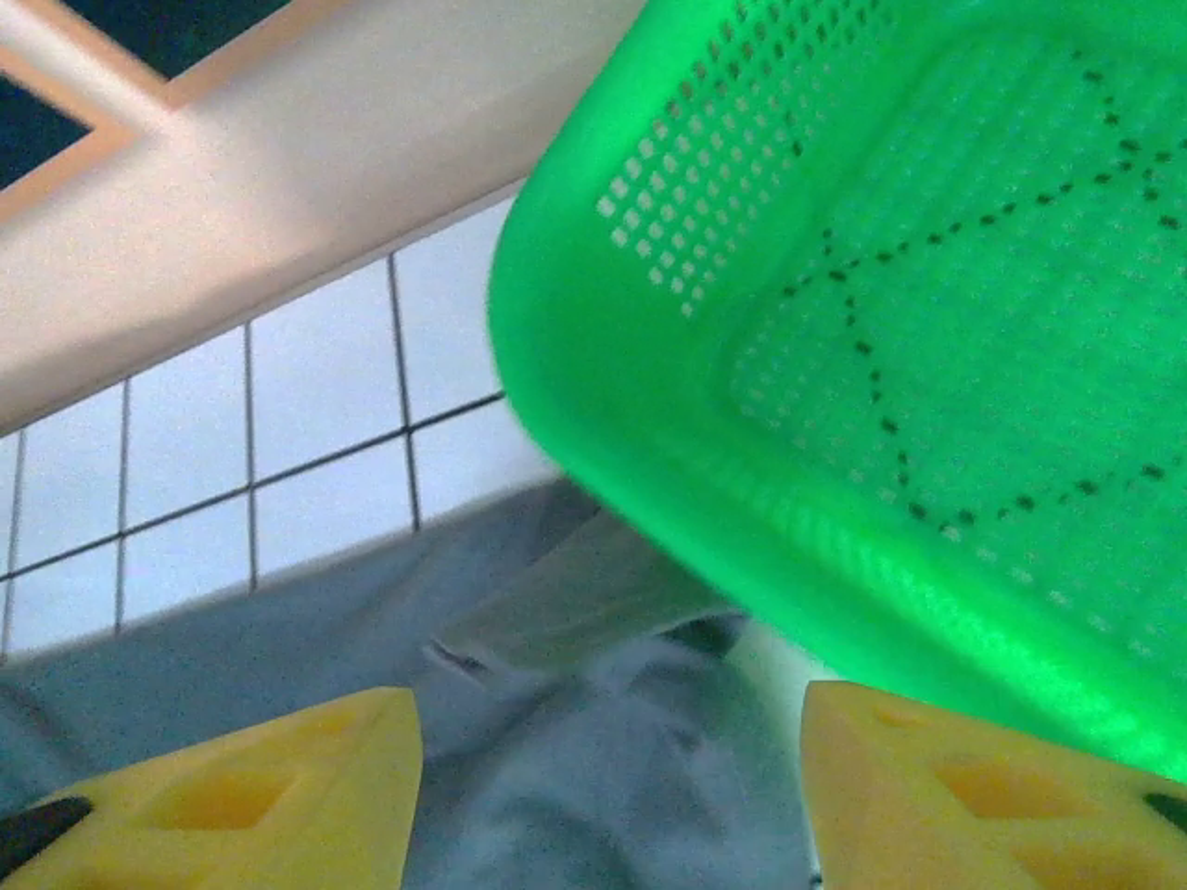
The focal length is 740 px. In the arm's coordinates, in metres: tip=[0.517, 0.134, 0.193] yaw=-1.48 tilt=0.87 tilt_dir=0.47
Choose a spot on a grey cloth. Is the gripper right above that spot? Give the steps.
Grey cloth: at (557, 742)
Where the gripper would land: (821, 705)
Error right in the picture ≈ -0.098 m
Error up in the picture ≈ -0.011 m
Picture right, in the arm's axes = (cos(yaw), sin(yaw)) = (cos(-1.48), sin(-1.48)) = (0.091, -0.996)
Picture up, in the arm's axes = (-sin(yaw), cos(yaw)) = (0.996, 0.091)
Move = error right × picture right + error up × picture up = -0.098 × (0.091, -0.996) + (-0.011) × (0.996, 0.091) = (-0.020, 0.097) m
Goal = tip + move = (0.517, 0.134) + (-0.020, 0.097) = (0.497, 0.231) m
Distance to move = √((-0.020)² + 0.097²) = 0.099 m
Lined up (within 0.02 m)? 0.099 ≥ 0.02, so no
